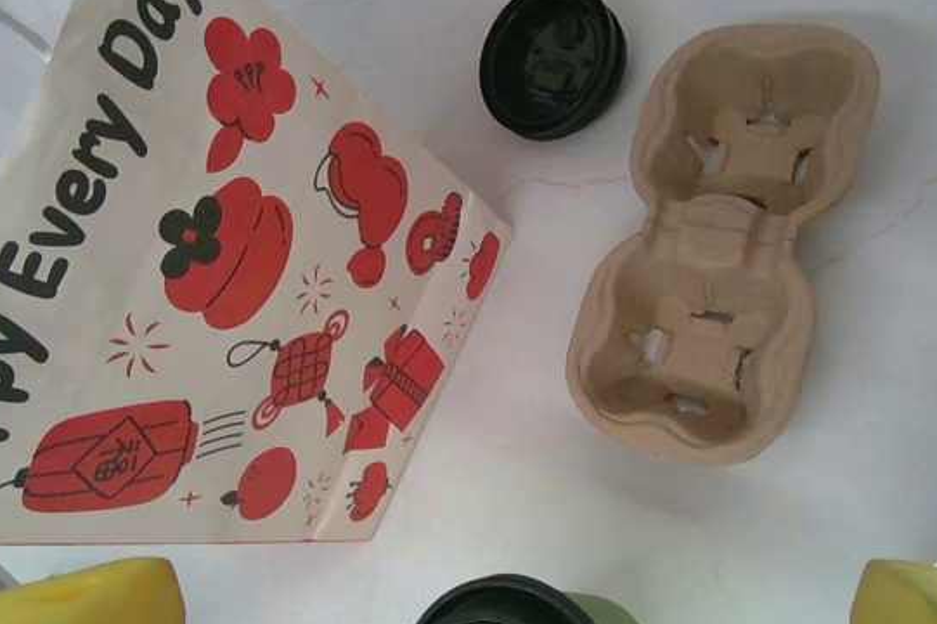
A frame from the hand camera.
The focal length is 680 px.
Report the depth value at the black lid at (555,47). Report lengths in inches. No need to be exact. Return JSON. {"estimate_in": 16}
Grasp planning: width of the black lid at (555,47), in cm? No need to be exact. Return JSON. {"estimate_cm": 9}
